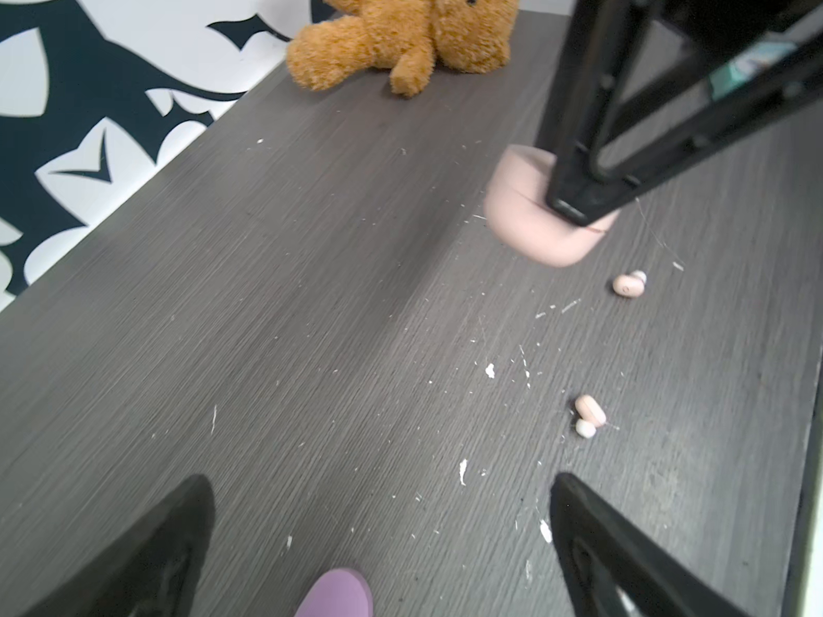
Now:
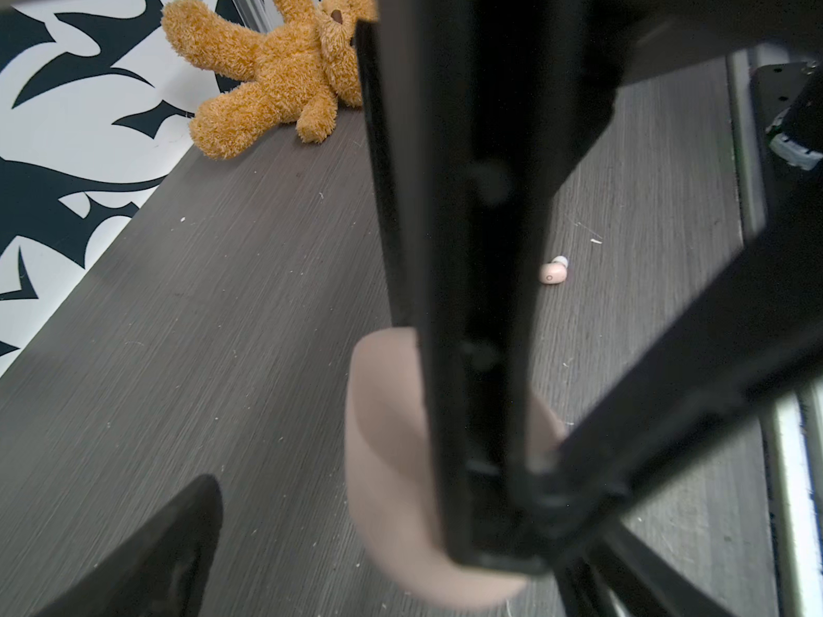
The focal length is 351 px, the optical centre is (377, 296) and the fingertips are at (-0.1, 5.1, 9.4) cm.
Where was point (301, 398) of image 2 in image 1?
[359, 340]
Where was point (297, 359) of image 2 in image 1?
[359, 303]
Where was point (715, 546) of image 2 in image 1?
[731, 567]
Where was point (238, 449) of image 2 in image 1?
[294, 369]
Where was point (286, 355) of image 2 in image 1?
[349, 297]
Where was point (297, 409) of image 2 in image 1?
[354, 349]
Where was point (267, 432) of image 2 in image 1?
[323, 361]
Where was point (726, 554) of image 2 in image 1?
[740, 575]
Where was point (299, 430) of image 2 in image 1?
[354, 368]
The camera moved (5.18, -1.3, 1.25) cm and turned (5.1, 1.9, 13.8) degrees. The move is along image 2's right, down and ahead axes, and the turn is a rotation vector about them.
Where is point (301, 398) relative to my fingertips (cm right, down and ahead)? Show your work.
Match in image 1: (359, 340)
Lens distortion: small
With the camera's turn undone = (359, 340) rotated by (-5.1, -1.9, -13.8) degrees = (362, 376)
Parallax in x = 362 − 301 = 61 px
Pixels from centre = 362 − 377 = -15 px
Depth = (focal length × move right − pixels from centre × move ahead) ÷ parallax = (351 × 5.18 − (-15) × 1.25) ÷ 61 = (1818.18 − (-18.75)) ÷ 61 = 1836.93 ÷ 61 = 30.1 cm
Right of the camera ≈ -6.5 cm
Down from the camera ≈ 8.2 cm
Offset = (right, down, depth) − fingertips = (-6.5, 8.2, 30.1) − (-0.1, 5.1, 9.4) = (-6.4, 3.1, 20.7) cm
Between the fingers? no
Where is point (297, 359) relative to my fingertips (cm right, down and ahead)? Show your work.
Match in image 1: (359, 303)
Lens distortion: small
With the camera's turn undone = (359, 303) rotated by (-5.1, -1.9, -13.8) degrees = (353, 340)
Parallax in x = 353 − 297 = 56 px
Pixels from centre = 353 − 377 = -24 px
Depth = (focal length × move right − pixels from centre × move ahead) ÷ parallax = (351 × 5.18 − (-24) × 1.25) ÷ 56 = (1818.18 − (-30)) ÷ 56 = 1848.18 ÷ 56 = 33.0 cm
Right of the camera ≈ -7.5 cm
Down from the camera ≈ 5.5 cm
Offset = (right, down, depth) − fingertips = (-7.5, 5.5, 33.0) − (-0.1, 5.1, 9.4) = (-7.4, 0.4, 23.6) cm
Between the fingers? no
